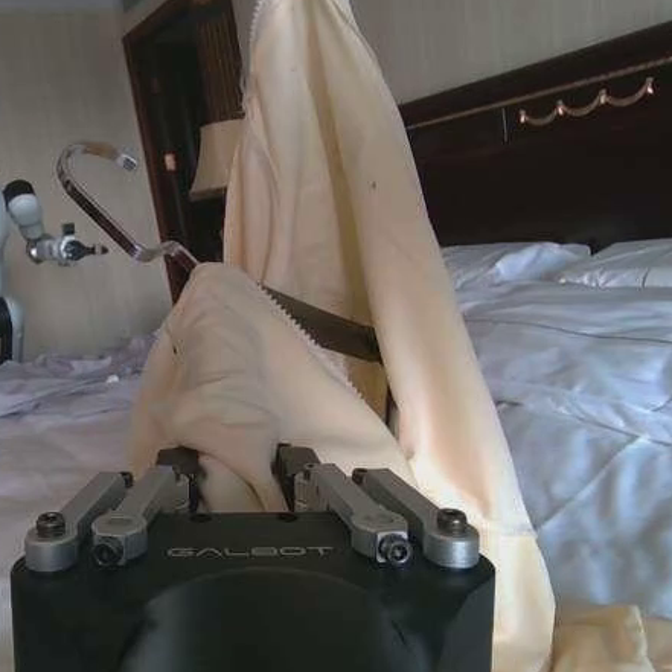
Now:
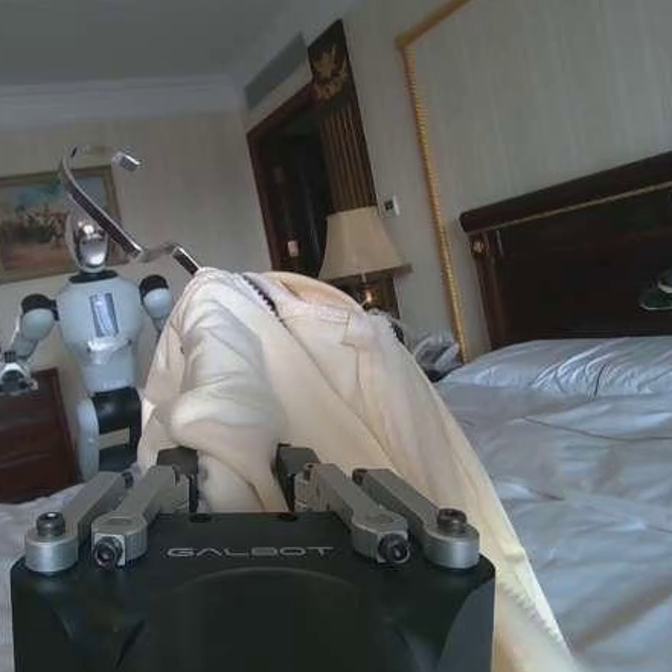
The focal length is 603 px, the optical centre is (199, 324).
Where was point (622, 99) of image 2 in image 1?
[467, 21]
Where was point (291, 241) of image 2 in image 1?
[168, 155]
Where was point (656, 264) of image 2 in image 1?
[485, 179]
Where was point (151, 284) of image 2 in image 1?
[17, 189]
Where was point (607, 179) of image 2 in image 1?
[450, 98]
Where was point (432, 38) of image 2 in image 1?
out of view
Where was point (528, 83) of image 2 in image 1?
out of view
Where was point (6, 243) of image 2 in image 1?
out of view
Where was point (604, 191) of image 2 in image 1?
[447, 109]
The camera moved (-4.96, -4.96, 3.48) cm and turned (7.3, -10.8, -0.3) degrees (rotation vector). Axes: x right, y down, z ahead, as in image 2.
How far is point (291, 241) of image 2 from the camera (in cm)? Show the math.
In image 1: (168, 155)
Lens distortion: small
Without the rotation = (168, 155) rotated by (-7.3, 10.8, 0.3) degrees = (282, 235)
Shift in x = 282 − 291 = -9 px, too small to triangulate
Depth ≈ 391.7 cm
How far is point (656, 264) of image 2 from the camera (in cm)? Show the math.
In image 1: (485, 179)
Lens distortion: small
Without the rotation = (485, 179) rotated by (-7.3, 10.8, 0.3) degrees = (631, 248)
Shift in x = 631 − 656 = -25 px
Pixels from centre = 631 − 199 = 432 px
Depth = (focal length × move right − pixels from centre × move ahead) / shift = (603 × (-4.96) − 432 × 3.48) / (-25) = (-2990.88 − 1503.36) / (-25) = -4494.24 / (-25) = 179.8 cm
